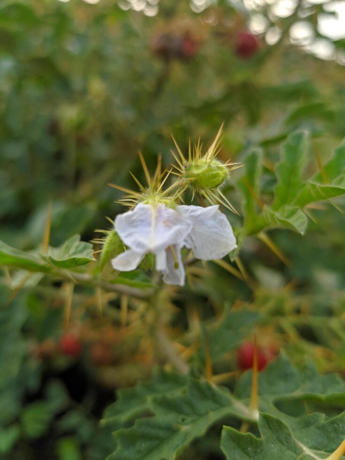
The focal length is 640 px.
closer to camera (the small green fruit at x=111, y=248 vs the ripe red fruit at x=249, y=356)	The small green fruit
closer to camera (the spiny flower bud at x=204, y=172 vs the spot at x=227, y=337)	The spiny flower bud at x=204, y=172
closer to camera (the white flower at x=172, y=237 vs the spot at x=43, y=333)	The white flower at x=172, y=237
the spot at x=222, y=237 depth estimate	16 cm
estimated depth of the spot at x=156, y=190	16 cm
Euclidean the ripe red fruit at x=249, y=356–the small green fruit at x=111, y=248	11 cm
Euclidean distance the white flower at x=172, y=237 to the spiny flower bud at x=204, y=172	2 cm
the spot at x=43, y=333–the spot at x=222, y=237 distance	13 cm
